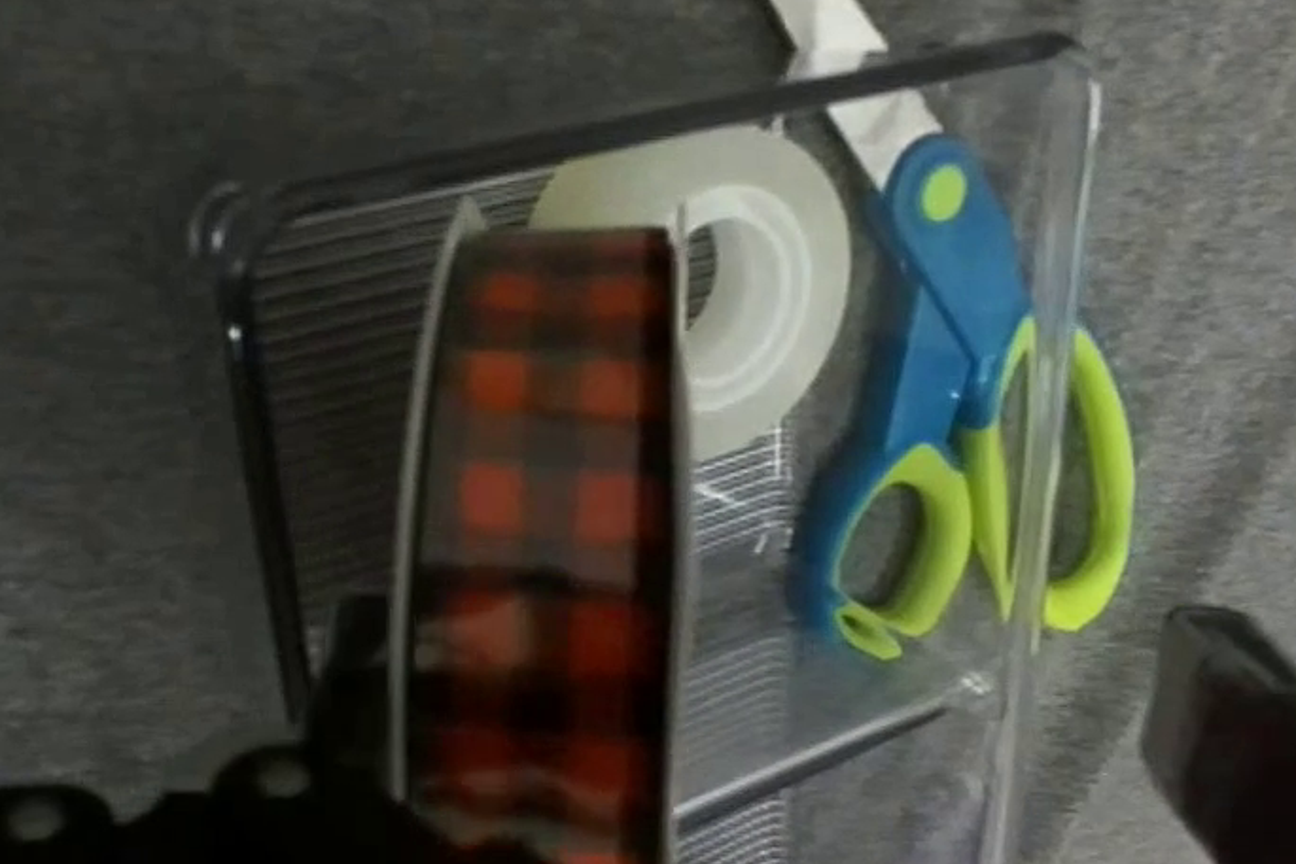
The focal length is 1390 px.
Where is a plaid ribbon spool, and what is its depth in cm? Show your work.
Location: (542, 594)
Endpoints: (409, 568), (678, 576)
Apparent size = √((678 − 409)² + (576 − 568)²) = 269 px
Real size ≈ 2.8 cm
Distance = focal length × real size / apparent size = 1390 × 2.8 / 269 = 14.5 cm
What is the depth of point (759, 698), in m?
0.28
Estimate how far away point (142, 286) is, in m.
0.20
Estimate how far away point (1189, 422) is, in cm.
33.4
